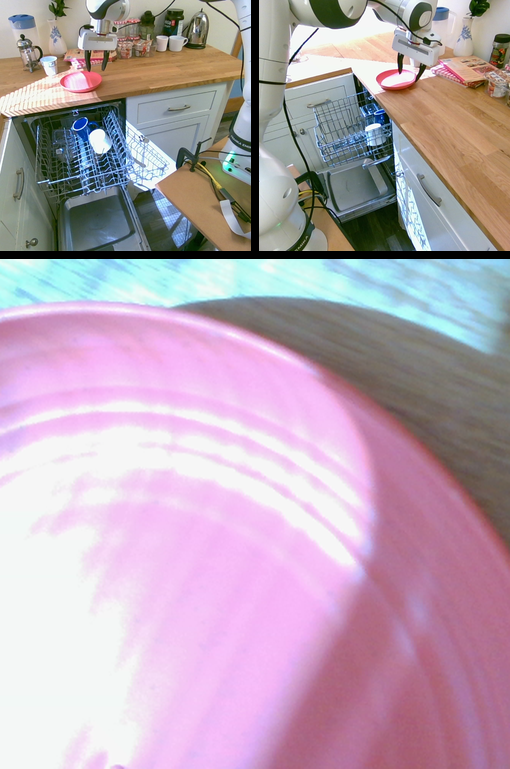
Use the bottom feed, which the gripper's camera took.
depth to the plate seen at (187,612) = 8.2 inches
depth to the spot at pixel (26,766) = 8.6 inches
Distance (the spot at pixel (182,623), the plate seen at (187,612)) = 0.1 inches
camera-to-spot at pixel (182,623) distance = 8.2 inches
